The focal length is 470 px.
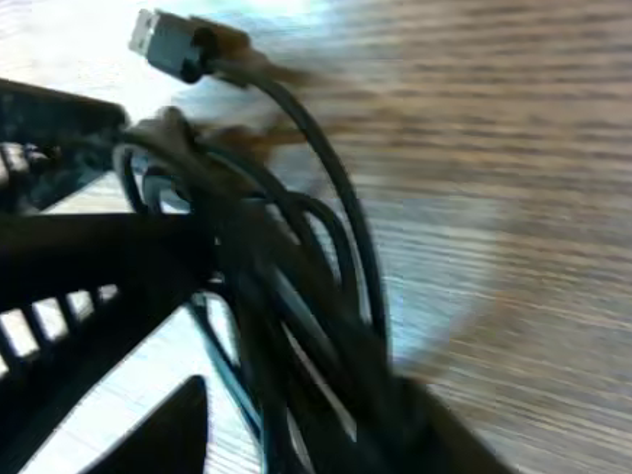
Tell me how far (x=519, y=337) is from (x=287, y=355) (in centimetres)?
5.8

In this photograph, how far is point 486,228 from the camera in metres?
0.109

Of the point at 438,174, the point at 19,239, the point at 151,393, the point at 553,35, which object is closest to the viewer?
the point at 19,239

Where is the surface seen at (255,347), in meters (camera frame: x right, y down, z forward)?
(-0.012, 0.022, 0.096)

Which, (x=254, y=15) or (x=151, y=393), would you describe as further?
(x=151, y=393)

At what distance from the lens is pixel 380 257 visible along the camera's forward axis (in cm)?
12.6

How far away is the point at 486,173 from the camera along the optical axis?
0.343ft

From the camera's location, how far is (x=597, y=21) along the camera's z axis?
0.085m

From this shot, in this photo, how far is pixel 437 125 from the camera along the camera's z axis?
106mm

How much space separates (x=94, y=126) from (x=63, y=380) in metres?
0.060

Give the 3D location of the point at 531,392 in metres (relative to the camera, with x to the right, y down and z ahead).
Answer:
(0.053, 0.038, 0.118)

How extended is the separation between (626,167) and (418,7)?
0.053 metres

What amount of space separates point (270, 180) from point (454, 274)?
0.051 m

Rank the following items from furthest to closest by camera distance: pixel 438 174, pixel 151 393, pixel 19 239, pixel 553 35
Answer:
pixel 151 393
pixel 438 174
pixel 553 35
pixel 19 239

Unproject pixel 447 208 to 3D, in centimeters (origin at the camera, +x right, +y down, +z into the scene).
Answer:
(3.1, -0.7, 11.2)

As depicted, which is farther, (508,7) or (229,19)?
(229,19)

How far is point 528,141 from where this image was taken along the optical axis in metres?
0.098

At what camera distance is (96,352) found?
0.272 feet

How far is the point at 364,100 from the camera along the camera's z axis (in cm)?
11.3

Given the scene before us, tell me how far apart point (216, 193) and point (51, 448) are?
288 millimetres

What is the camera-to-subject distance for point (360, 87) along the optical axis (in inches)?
4.41

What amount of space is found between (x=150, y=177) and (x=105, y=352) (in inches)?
1.92
